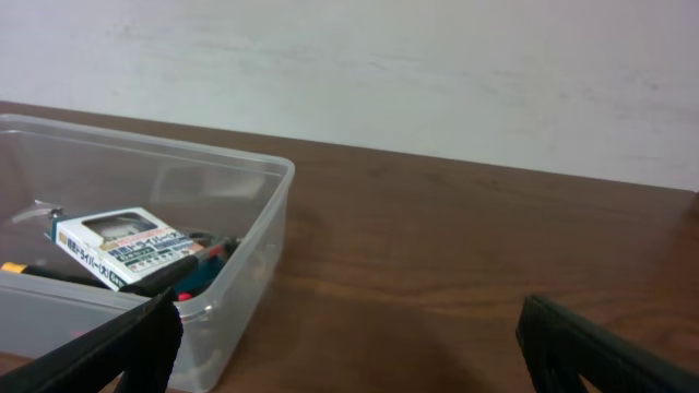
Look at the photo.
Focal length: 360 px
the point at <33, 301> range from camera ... 0.19 m
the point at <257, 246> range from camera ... 0.23 m
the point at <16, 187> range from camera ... 0.36 m
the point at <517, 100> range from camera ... 0.54 m
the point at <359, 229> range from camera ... 0.41 m
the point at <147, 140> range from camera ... 0.33 m
